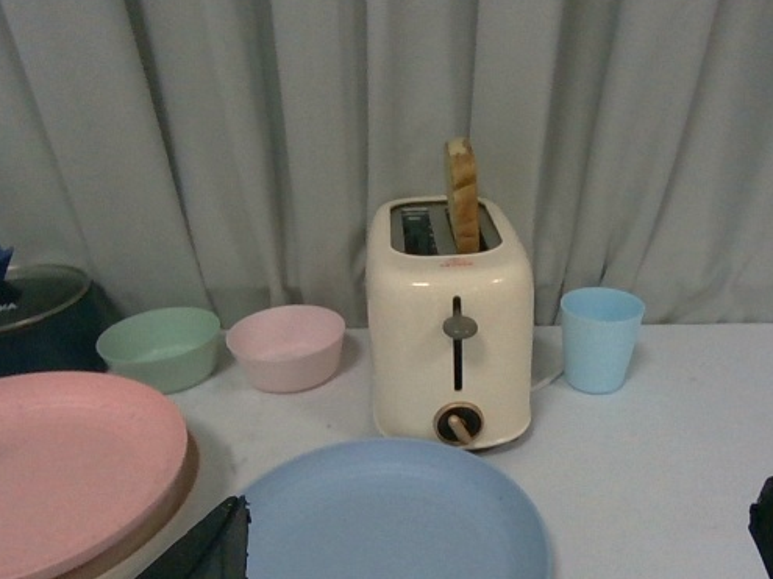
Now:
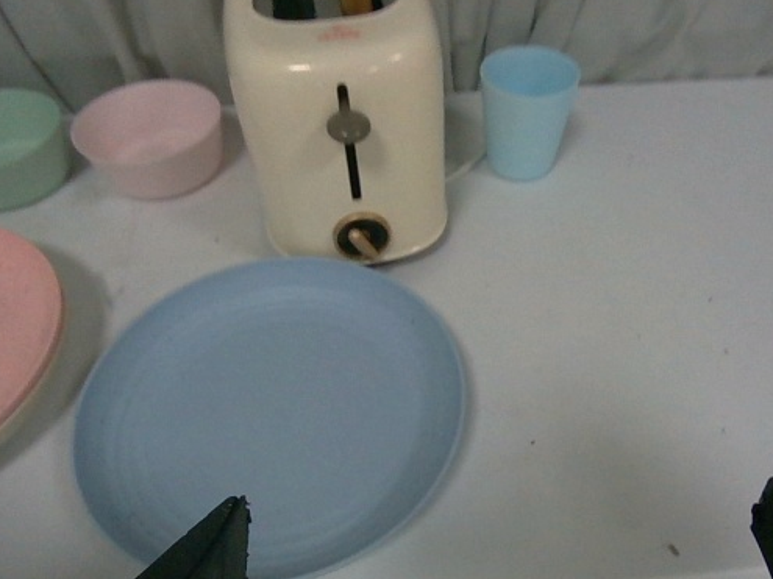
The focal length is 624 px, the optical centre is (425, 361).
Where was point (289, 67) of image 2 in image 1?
[414, 284]
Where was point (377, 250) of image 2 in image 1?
[471, 436]
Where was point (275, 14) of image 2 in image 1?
[406, 251]
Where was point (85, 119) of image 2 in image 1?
[237, 329]
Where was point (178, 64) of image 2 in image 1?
[314, 295]
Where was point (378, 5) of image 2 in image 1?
[485, 248]
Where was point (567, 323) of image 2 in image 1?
[644, 511]
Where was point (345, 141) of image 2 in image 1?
[456, 337]
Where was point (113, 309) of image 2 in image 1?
[235, 474]
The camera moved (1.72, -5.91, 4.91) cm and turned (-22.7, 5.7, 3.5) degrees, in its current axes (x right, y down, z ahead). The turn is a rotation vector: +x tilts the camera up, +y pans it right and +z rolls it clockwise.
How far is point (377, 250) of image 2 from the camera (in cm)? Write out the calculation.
In image 1: (471, 436)
Lens distortion: small
Without the rotation = (471, 436) rotated by (22.7, -5.7, -3.5) degrees = (405, 183)
Shift in y = 183 - 250 = -67 px
Pixels from centre = 183 - 361 = -178 px
Depth = (focal length * move down - pixels from centre * move ahead) / shift = (624 * (-5.91) - (-178) * 4.91) / (-67) = (-3687.84 - (-873.98)) / (-67) = -2813.86 / (-67) = 42.0 cm
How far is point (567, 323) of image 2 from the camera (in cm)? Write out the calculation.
In image 1: (644, 511)
Lens distortion: small
Without the rotation = (644, 511) rotated by (22.7, -5.7, -3.5) degrees = (575, 248)
Shift in y = 248 - 323 = -75 px
Pixels from centre = 248 - 361 = -113 px
Depth = (focal length * move down - pixels from centre * move ahead) / shift = (624 * (-5.91) - (-113) * 4.91) / (-75) = (-3687.84 - (-554.83)) / (-75) = -3133.01 / (-75) = 41.8 cm
